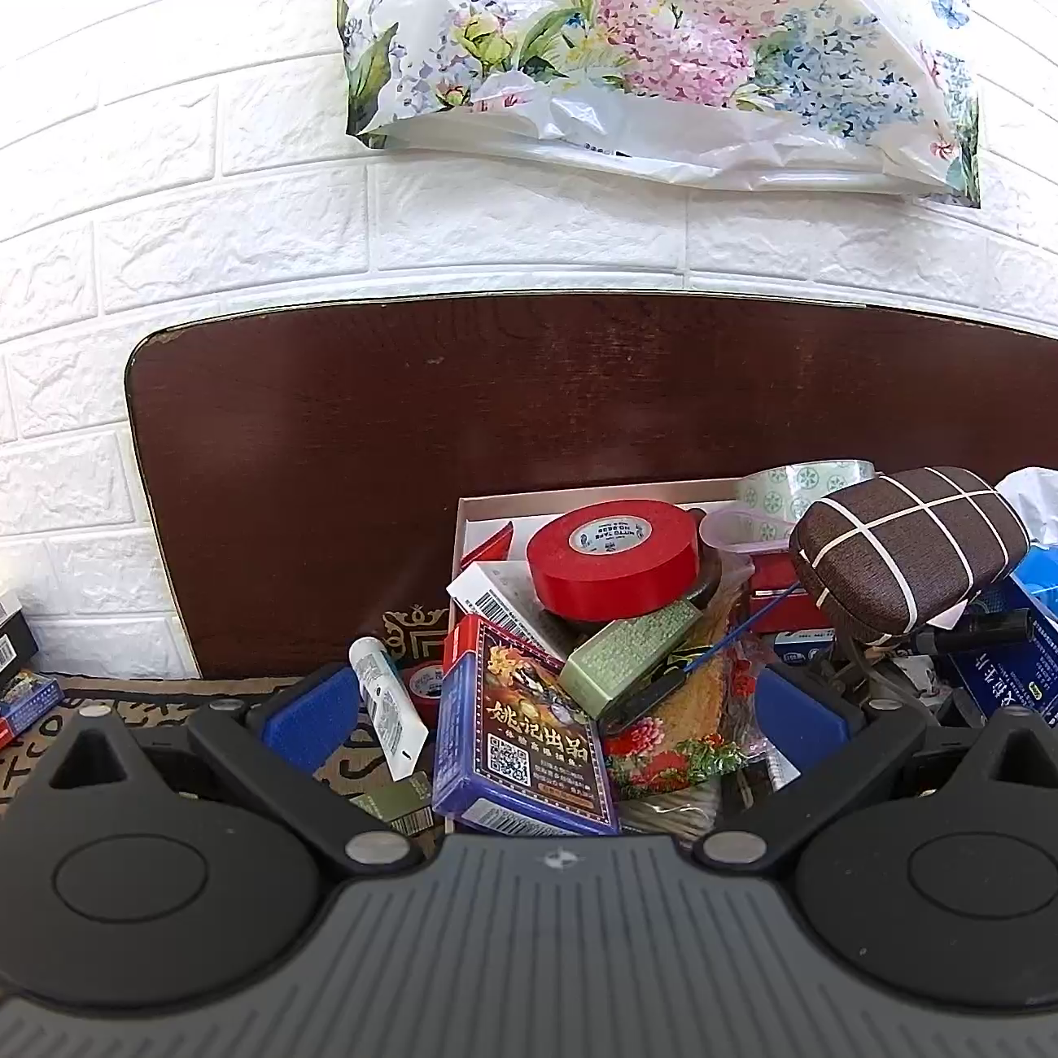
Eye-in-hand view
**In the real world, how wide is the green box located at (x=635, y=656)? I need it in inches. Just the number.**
0.9

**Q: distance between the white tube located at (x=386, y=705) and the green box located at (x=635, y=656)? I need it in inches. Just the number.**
6.9

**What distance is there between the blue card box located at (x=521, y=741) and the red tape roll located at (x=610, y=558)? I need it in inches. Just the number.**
3.2

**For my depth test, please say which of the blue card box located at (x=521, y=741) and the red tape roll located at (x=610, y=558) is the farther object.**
red tape roll

